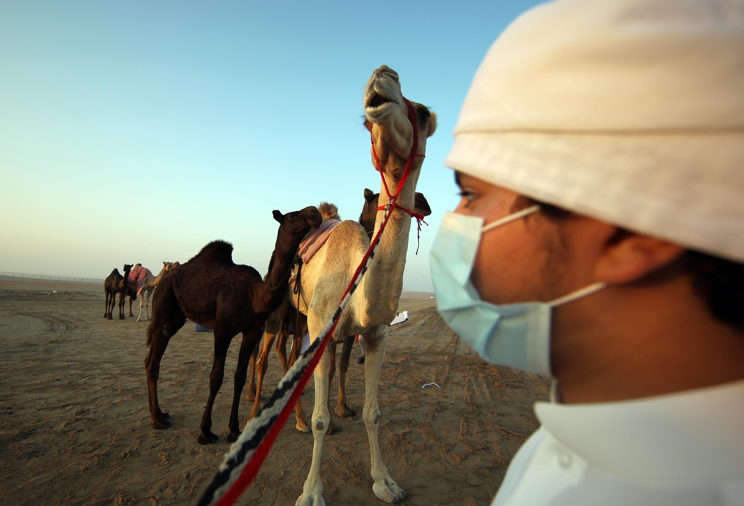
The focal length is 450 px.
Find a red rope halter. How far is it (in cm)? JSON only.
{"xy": [404, 176], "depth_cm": 234.0}
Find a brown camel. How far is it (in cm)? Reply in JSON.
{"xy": [221, 311], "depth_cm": 339.2}
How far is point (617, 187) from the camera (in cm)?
90.3
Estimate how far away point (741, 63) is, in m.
0.86
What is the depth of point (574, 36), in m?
0.95
